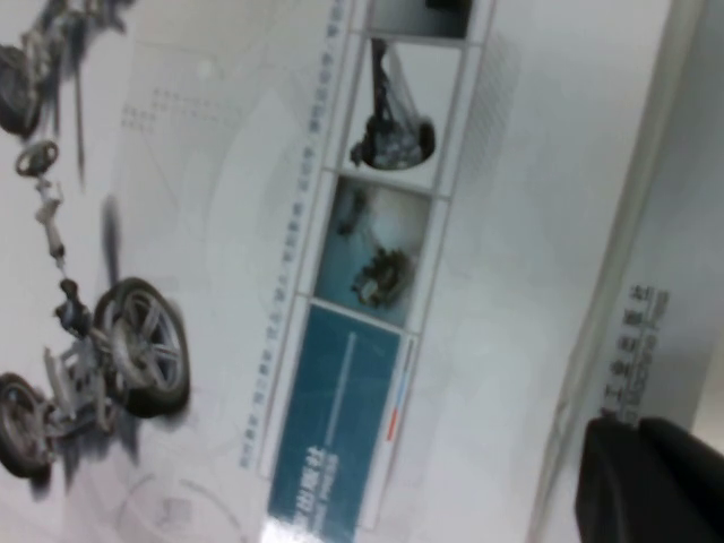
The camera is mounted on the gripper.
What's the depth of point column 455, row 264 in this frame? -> approx. 132 millimeters
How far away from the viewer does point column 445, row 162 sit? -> approx. 132 millimeters
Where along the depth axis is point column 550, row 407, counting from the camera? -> approx. 128 millimeters
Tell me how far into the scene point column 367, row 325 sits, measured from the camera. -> approx. 141 millimeters
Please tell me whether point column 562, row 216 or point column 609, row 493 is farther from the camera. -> point column 562, row 216
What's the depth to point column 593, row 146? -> approx. 122 millimeters
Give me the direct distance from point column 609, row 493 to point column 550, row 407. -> approx. 30 millimeters
